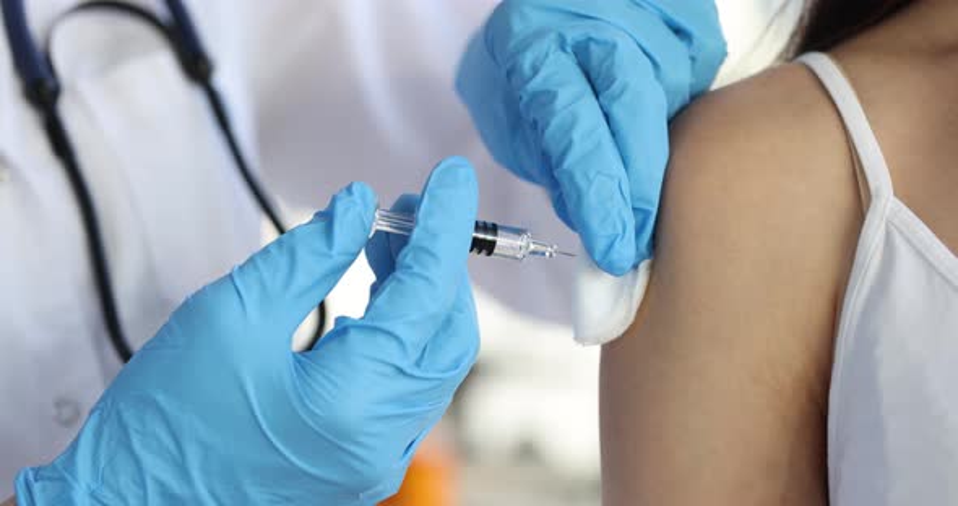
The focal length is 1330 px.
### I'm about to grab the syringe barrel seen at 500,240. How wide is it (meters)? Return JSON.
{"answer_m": 0.010}

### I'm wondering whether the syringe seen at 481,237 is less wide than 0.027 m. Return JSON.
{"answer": true}

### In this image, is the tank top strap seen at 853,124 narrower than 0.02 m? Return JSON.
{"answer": true}

